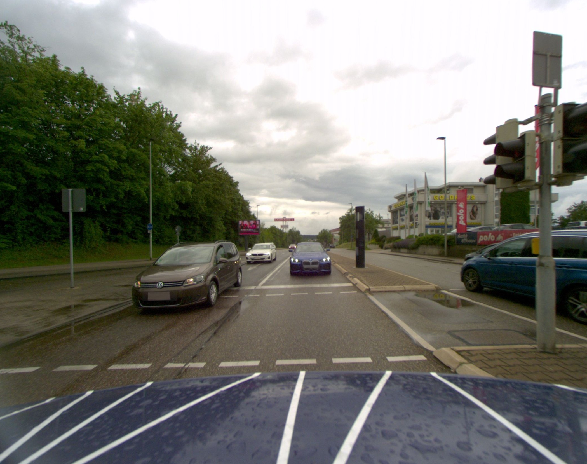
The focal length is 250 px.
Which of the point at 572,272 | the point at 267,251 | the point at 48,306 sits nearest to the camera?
the point at 572,272

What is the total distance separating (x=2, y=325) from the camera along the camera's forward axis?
5.45 meters

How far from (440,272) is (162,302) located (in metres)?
12.5

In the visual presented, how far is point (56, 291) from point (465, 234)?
78.7ft

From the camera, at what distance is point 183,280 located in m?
5.66

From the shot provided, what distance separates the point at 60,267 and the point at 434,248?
2907 centimetres

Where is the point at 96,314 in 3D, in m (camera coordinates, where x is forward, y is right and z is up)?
(6.18, -4.68, -1.97)

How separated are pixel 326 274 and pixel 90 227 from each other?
2075 cm

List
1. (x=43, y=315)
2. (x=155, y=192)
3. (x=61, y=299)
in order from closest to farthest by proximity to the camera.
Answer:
(x=43, y=315) → (x=61, y=299) → (x=155, y=192)

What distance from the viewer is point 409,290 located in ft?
23.9

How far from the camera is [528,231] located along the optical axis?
14.0 meters

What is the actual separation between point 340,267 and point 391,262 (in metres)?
6.21

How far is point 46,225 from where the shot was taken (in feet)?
64.2

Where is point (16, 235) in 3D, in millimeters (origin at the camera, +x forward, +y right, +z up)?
(18150, -18821, -270)

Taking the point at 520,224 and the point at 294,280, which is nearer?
the point at 294,280

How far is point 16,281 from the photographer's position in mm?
12118

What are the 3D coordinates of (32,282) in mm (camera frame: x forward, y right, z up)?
(11818, -11712, -2293)

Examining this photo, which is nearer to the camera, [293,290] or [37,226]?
[293,290]

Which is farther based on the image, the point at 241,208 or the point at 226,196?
the point at 241,208

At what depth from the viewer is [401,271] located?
42.1ft

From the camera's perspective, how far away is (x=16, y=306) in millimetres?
6814

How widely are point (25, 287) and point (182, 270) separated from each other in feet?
28.7

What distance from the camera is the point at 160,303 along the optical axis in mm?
5338
